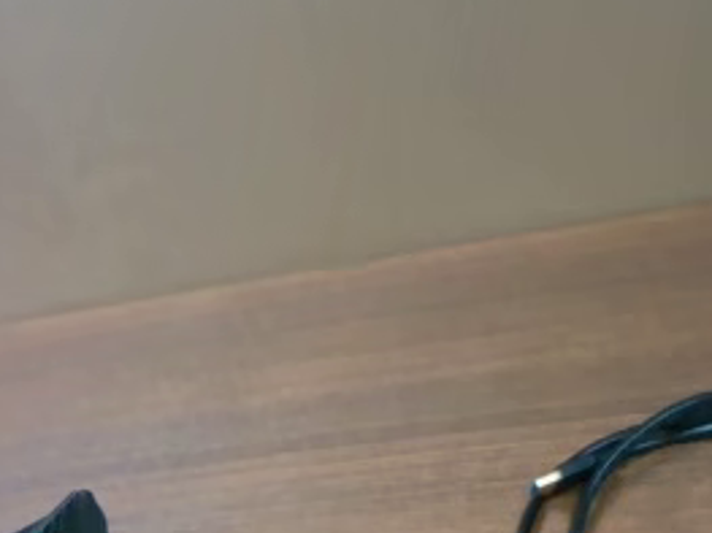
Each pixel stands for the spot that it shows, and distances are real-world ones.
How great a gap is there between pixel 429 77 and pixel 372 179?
0.09 m

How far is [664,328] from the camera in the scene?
18.26 inches

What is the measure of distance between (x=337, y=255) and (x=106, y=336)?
179mm

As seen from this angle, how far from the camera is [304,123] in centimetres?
65.7

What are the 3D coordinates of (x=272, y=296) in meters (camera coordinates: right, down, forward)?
(-0.058, 0.022, 0.677)

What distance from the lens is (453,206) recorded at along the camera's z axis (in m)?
0.66

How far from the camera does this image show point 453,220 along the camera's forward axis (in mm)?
661

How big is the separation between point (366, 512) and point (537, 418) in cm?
9.4

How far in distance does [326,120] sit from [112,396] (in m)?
0.23

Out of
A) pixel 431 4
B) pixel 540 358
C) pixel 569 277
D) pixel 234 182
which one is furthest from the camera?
pixel 234 182

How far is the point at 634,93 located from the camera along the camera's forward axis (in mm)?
575

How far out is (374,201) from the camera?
0.67 metres

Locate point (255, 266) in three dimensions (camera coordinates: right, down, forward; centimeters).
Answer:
(-7.5, -0.1, 72.8)

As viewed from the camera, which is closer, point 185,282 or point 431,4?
point 431,4

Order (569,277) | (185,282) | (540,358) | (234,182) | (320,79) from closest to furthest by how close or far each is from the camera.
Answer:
(540,358), (569,277), (320,79), (234,182), (185,282)

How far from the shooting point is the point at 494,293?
1.859ft

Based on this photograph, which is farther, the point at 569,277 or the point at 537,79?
the point at 537,79

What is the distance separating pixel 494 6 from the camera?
0.58 metres

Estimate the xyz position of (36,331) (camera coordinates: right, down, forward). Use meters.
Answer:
(-0.248, 0.051, 0.766)

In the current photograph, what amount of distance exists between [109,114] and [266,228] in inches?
5.56

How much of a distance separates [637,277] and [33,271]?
50.8 centimetres

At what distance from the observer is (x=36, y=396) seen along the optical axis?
65.0 cm

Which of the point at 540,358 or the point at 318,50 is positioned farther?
the point at 318,50
